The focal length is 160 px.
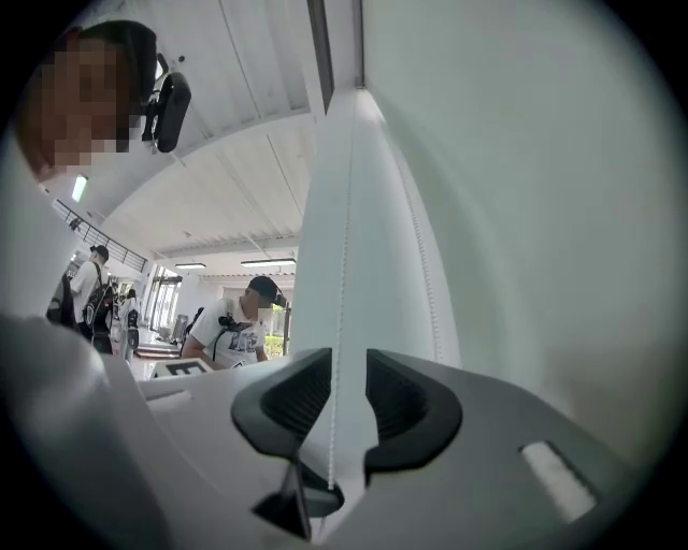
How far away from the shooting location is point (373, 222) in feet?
0.784

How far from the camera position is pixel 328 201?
259 mm

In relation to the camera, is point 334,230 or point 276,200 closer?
point 334,230

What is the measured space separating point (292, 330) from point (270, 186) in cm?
215.1

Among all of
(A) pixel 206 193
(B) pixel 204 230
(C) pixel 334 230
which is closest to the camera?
(C) pixel 334 230

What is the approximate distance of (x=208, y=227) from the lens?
2426 mm

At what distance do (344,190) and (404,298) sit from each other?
205 millimetres

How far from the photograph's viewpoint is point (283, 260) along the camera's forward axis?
10.167ft

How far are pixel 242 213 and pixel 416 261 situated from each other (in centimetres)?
277.0

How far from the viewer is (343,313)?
0.194m

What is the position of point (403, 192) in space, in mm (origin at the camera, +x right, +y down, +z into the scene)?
(103, -142, 262)

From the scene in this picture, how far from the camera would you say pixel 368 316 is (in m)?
0.191

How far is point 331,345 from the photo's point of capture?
7.08 inches

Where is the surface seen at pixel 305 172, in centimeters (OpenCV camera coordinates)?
(-44.6, -112.8, 162.2)

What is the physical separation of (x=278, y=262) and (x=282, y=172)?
6.205 ft

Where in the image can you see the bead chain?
(345,248)

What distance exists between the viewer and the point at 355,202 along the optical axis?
0.839 ft
